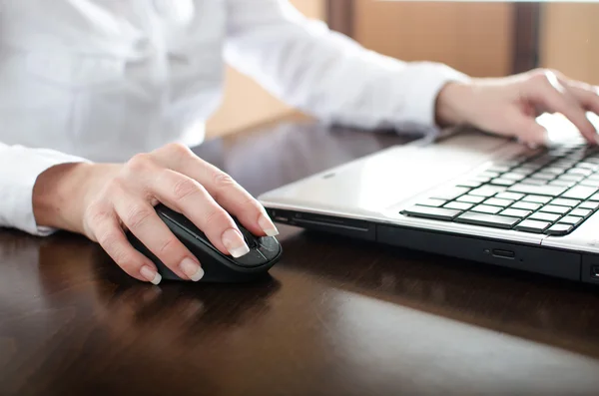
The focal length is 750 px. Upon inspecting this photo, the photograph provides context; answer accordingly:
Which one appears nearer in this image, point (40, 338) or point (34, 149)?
point (40, 338)

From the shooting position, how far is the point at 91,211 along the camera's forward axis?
0.62m

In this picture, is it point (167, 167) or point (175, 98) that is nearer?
point (167, 167)

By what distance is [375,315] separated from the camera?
0.50m

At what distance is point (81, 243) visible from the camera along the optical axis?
667 millimetres

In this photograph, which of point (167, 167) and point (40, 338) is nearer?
point (40, 338)

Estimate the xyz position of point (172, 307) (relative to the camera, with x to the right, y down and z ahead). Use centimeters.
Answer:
(-9, 8, 52)

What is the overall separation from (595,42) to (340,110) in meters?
0.92

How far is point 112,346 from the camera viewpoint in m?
0.47

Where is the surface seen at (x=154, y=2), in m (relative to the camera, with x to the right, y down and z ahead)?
(-0.21, -0.28, 1.07)

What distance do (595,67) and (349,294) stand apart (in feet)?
4.80

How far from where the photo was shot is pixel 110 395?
0.41m

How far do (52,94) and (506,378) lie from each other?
742mm

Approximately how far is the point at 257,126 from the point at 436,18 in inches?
40.6

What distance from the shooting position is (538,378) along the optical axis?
41 cm

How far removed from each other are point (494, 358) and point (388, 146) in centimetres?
60

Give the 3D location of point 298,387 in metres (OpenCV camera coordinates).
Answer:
(0.00, 0.10, 0.41)

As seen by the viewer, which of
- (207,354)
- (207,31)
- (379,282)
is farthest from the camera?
(207,31)

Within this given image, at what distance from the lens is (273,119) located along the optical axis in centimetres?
124

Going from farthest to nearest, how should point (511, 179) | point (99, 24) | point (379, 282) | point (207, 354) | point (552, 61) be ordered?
point (552, 61)
point (99, 24)
point (511, 179)
point (379, 282)
point (207, 354)

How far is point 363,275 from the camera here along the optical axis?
0.57 metres

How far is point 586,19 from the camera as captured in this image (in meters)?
1.80

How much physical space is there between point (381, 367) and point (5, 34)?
2.31 feet
